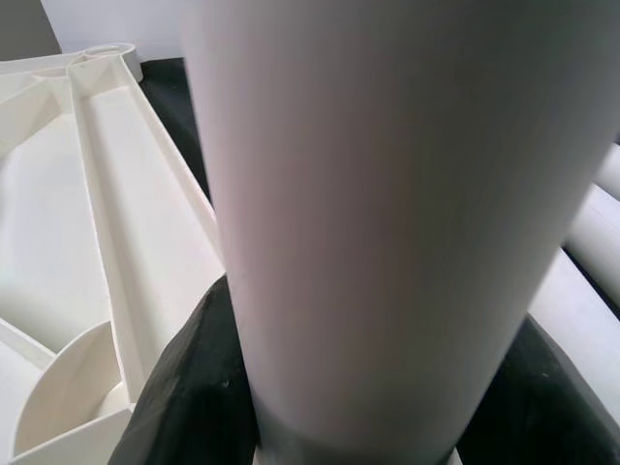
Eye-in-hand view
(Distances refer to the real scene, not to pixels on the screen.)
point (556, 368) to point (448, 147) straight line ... 42 millimeters
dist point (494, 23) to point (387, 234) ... 26 millimeters
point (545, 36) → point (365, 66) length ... 19 millimeters
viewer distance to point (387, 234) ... 52 millimeters
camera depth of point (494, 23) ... 40 millimeters
